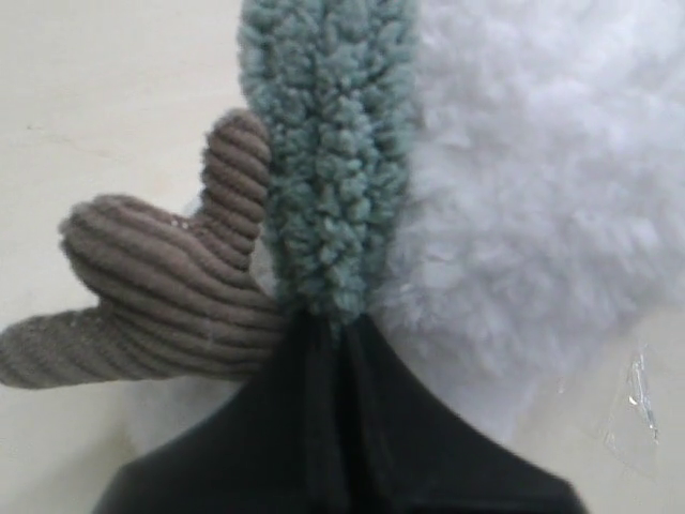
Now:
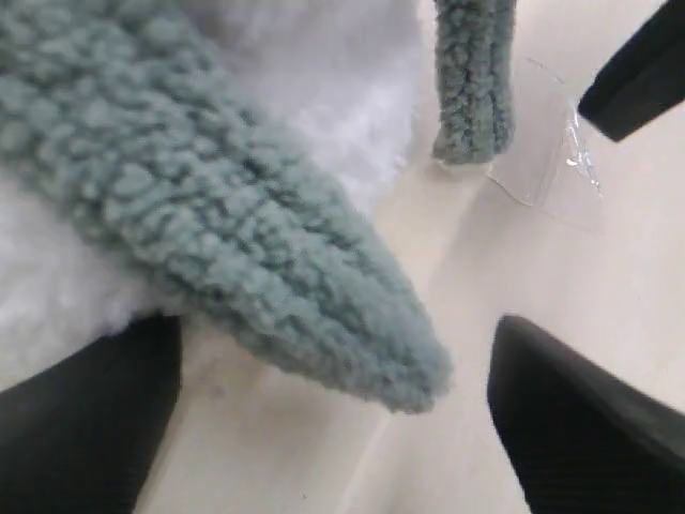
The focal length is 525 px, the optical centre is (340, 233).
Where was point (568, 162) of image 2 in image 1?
[631, 400]
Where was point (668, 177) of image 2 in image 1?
out of view
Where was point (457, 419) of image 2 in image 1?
out of view
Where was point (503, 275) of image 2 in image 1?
hidden
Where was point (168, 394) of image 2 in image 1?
on the gripper
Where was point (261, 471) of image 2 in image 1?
out of view
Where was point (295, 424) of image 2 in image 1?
out of view
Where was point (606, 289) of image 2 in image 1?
out of view
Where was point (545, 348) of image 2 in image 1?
on the gripper
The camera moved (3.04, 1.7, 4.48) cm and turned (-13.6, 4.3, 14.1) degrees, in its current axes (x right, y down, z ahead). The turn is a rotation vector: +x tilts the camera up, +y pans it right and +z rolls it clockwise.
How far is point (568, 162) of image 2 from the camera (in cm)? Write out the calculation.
Match in image 1: (631, 400)
Lens distortion: small
Without the rotation = (631, 400) rotated by (13.6, -4.3, -14.1) degrees = (589, 202)
Parallax in y = 202 - 162 = 40 px
Pixels from centre = 202 - 233 = -31 px
Depth = (focal length * move down - pixels from centre * move ahead) / parallax = (525 * 1.7 - (-31) * 4.48) / 40 = (892.5 - (-138.88)) / 40 = 1031.38 / 40 = 25.8 cm
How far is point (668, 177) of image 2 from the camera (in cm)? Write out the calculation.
Match in image 1: out of view, so can't triangulate
Depth by eye ~ 27.6 cm
